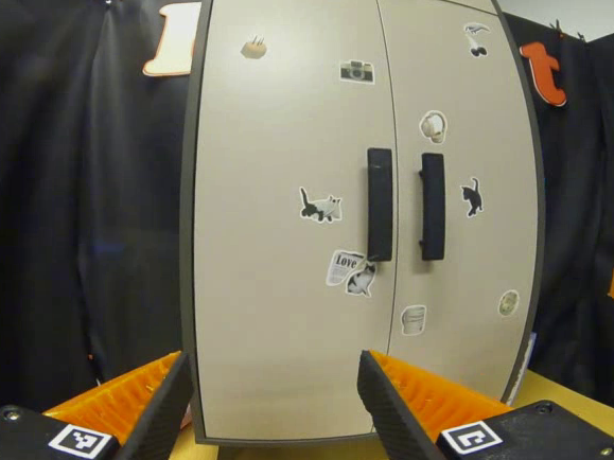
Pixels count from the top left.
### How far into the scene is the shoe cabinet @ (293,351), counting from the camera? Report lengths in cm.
41.0 cm

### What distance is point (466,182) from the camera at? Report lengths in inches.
16.5 in

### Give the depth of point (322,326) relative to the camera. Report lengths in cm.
41.2 cm

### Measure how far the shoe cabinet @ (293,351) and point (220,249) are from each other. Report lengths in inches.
6.9 in

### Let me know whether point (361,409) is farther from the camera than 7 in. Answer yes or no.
yes

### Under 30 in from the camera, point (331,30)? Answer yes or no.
yes

